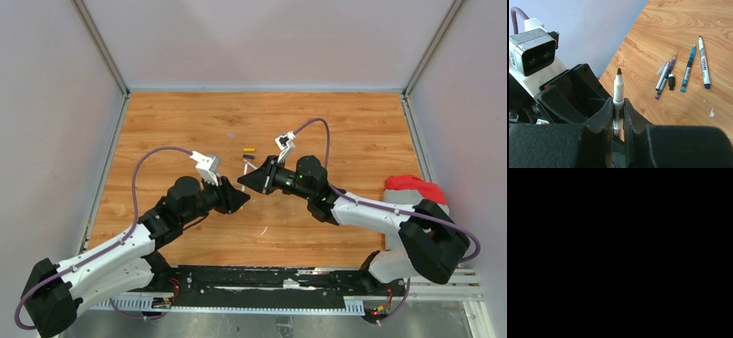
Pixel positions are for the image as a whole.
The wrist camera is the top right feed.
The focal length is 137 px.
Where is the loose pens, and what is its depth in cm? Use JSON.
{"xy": [687, 70], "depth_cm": 31.0}
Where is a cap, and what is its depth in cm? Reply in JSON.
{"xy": [670, 81], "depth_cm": 33.2}
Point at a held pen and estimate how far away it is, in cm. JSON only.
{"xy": [618, 87], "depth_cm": 11.1}
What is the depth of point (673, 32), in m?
0.397
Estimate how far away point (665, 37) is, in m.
0.419
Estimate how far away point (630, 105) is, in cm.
12.0
